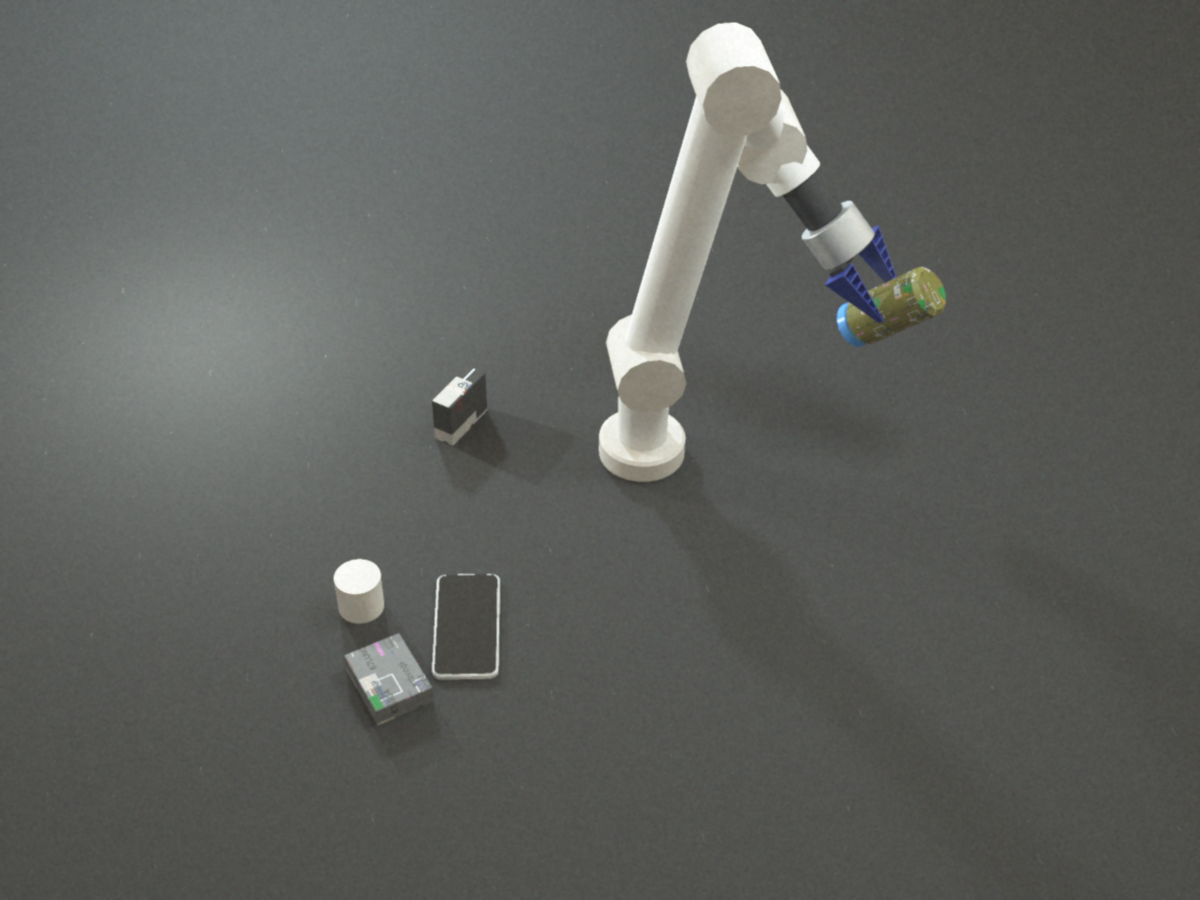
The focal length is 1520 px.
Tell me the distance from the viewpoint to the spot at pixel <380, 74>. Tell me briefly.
Close to 2.70 meters.

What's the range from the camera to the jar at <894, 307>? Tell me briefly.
Approximately 1.85 meters.

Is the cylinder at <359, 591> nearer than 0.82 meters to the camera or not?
No

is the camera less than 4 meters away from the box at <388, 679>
Yes

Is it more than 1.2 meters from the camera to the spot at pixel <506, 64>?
Yes

